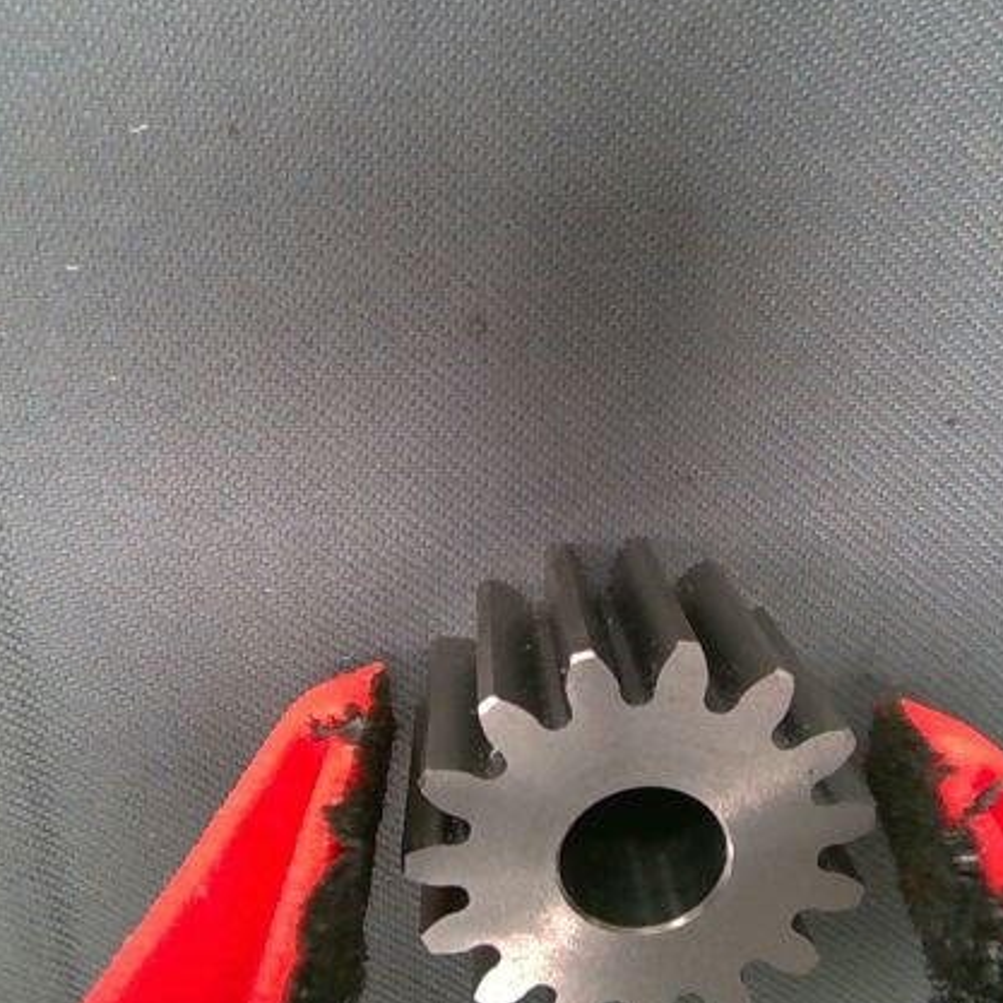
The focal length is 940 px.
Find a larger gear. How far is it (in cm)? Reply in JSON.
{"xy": [626, 732], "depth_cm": 7.8}
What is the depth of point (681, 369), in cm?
9.7
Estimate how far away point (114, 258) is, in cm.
8.8
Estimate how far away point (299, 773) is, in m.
0.079
